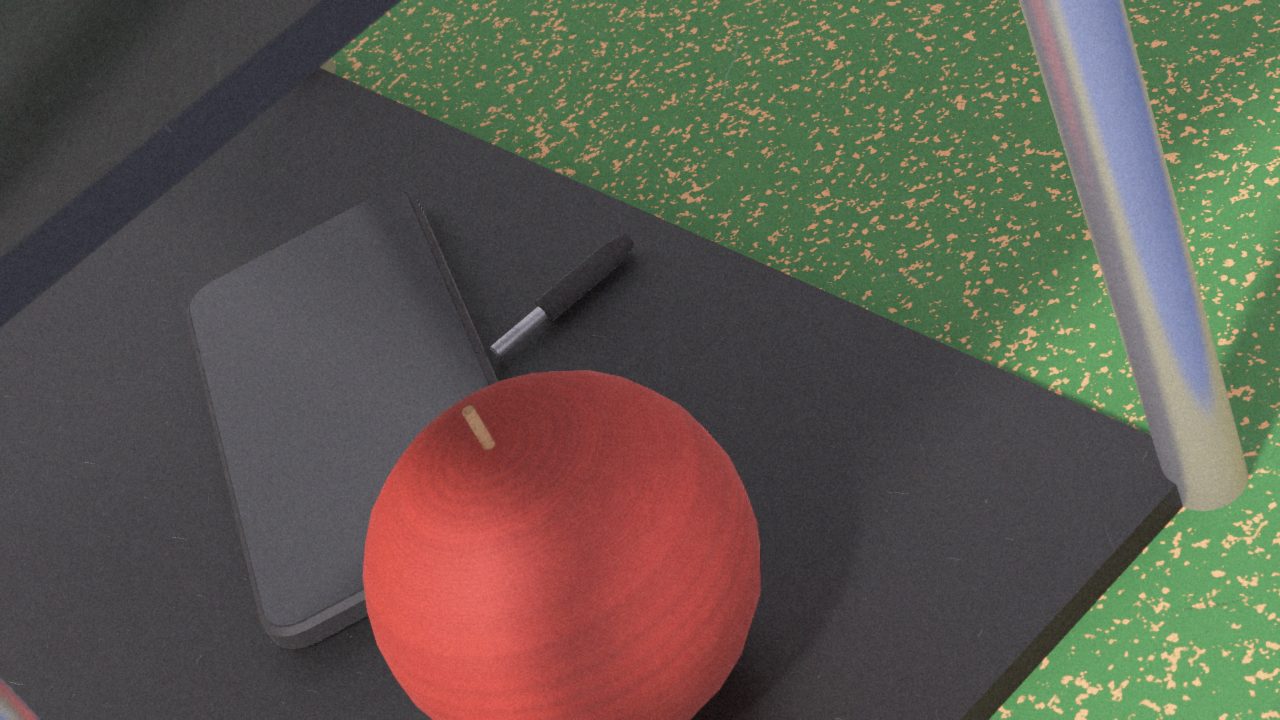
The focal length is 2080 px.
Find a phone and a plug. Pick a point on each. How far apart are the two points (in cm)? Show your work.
Phone: at (328, 396), depth ≈ 55.2 cm
Plug: at (567, 291), depth ≈ 55.1 cm
Gap across the image ≈ 6.9 cm
Depth gap = 55.2 - 55.1 = 0.1 cm
Distance = √(gap across the image² + depth gap²) = √(6.9² + 0.1²) = 6.9 cm
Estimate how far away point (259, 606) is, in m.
0.505
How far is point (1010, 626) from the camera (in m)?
0.427
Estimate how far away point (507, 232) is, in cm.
59.0
